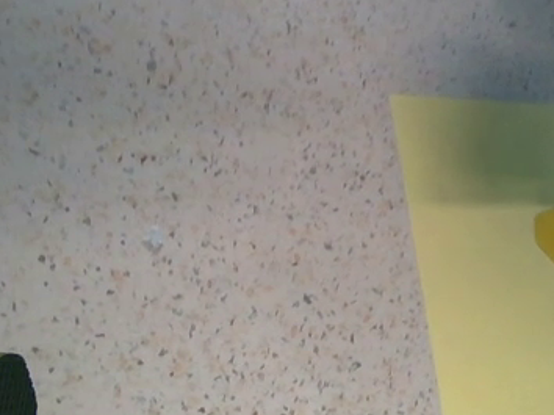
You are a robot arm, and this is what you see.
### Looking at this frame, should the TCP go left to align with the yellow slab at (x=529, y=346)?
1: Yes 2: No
2: No

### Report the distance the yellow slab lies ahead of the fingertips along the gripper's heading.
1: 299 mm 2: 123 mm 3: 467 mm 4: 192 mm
4: 192 mm

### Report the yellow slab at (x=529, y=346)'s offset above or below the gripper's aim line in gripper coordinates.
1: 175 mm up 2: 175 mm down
2: 175 mm down

